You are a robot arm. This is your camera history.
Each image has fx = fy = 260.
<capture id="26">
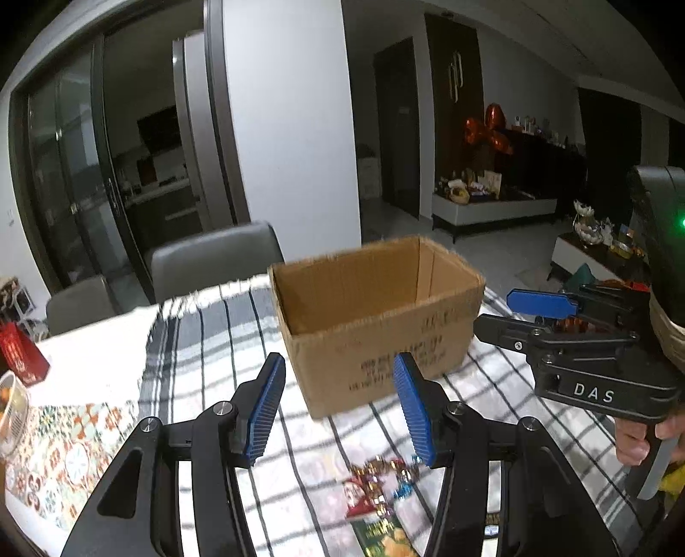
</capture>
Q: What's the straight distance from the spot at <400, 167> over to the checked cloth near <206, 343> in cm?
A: around 306.8 centimeters
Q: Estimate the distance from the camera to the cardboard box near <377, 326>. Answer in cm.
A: around 24.3 centimeters
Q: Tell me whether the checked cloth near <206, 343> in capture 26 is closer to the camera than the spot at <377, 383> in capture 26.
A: nope
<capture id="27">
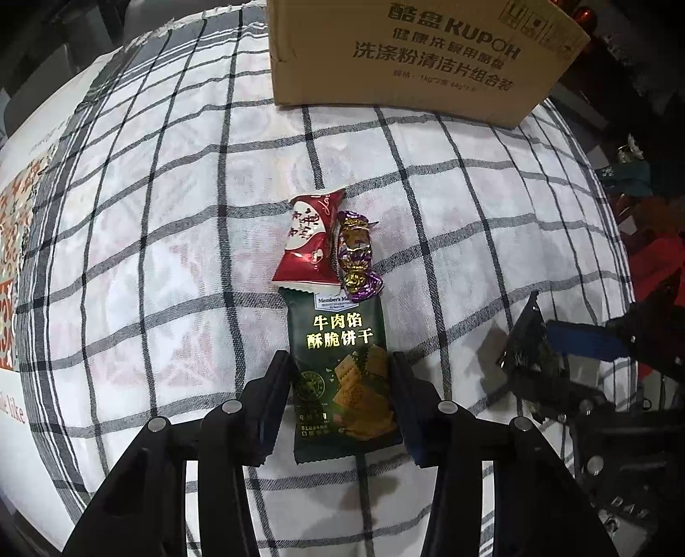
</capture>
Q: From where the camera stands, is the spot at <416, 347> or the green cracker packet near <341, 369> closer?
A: the green cracker packet near <341, 369>
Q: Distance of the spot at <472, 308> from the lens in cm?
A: around 14.8 centimeters
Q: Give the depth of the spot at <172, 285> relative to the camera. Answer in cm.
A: around 13.0 centimeters
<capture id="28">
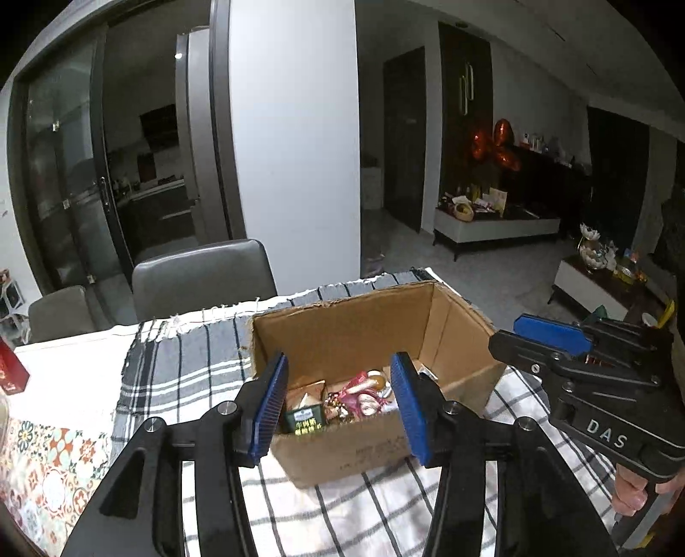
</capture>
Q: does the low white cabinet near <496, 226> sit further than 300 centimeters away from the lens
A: nope
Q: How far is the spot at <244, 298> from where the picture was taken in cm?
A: around 58.0 centimeters
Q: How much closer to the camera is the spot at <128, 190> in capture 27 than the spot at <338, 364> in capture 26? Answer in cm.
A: 11.9 centimeters
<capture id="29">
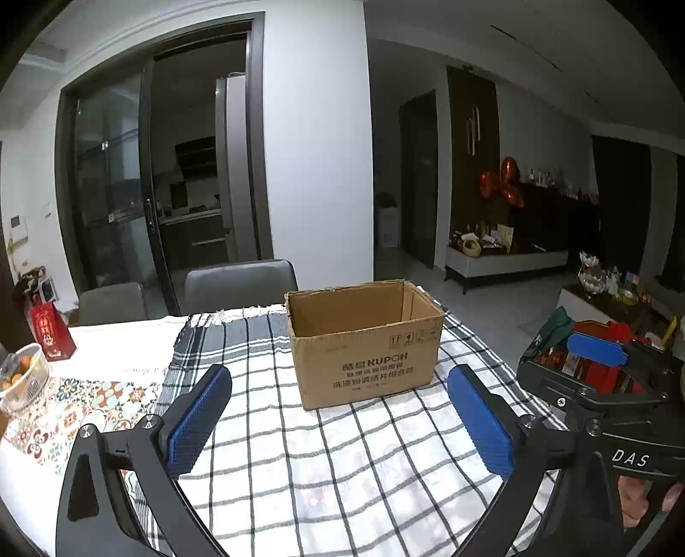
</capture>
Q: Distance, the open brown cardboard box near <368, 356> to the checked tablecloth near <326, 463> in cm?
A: around 17.1 centimeters
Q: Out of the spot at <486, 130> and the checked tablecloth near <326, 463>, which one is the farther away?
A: the spot at <486, 130>
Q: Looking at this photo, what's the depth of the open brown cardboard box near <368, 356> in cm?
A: around 37.7 centimeters
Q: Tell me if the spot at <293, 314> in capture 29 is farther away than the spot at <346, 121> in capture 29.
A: nope
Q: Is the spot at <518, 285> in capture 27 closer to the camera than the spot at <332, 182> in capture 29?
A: yep
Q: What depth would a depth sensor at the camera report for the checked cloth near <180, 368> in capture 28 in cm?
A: around 39.3 centimeters
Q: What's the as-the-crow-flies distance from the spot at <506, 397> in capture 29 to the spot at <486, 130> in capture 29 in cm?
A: around 277.7 centimeters
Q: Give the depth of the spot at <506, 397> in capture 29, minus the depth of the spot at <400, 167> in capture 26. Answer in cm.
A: -248.9 centimeters
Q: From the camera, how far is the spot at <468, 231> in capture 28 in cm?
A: around 208.7 centimeters
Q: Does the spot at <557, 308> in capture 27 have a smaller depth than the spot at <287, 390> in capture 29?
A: yep
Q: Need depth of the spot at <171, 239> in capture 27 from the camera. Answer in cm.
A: around 13.5 centimeters
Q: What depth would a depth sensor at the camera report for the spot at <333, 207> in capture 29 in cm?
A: around 143.2 centimeters
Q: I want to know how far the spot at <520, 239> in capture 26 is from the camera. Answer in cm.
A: around 229.2 centimeters
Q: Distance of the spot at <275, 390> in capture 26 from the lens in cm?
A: around 9.8 centimeters
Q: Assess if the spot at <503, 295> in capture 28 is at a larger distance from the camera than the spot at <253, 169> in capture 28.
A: yep
